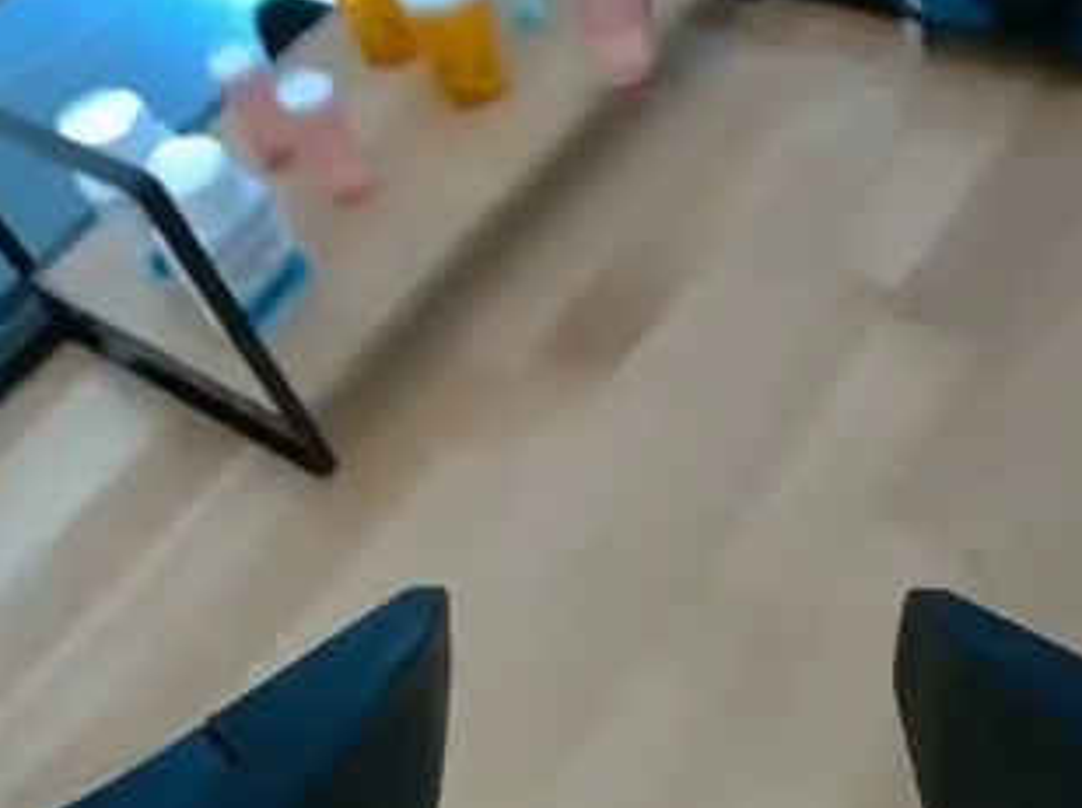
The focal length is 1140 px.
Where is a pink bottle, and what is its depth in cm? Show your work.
Location: (327, 141)
Endpoints: (294, 70), (353, 201)
Size in the image = √((353 − 294)² + (201 − 70)²) = 144 px
Physical size ≈ 6.9 cm
Distance from the camera = focal length × physical size / size in the image = 1140 × 6.9 / 144 = 54.6 cm
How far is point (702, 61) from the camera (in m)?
0.658
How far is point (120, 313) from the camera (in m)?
0.559
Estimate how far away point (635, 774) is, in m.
0.423
